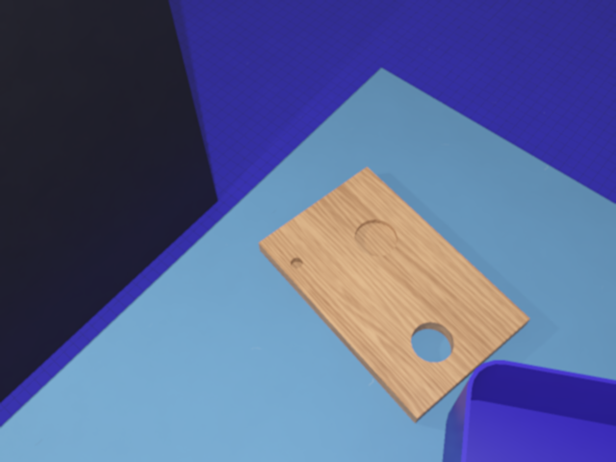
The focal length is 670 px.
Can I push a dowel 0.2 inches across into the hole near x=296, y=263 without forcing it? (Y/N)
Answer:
Y
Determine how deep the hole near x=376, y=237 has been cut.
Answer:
roughly 0.2 inches
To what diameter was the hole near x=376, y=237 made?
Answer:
roughly 1.4 inches
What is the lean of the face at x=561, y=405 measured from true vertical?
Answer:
roughly 0°
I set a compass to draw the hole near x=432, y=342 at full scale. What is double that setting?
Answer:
roughly 1.3 inches
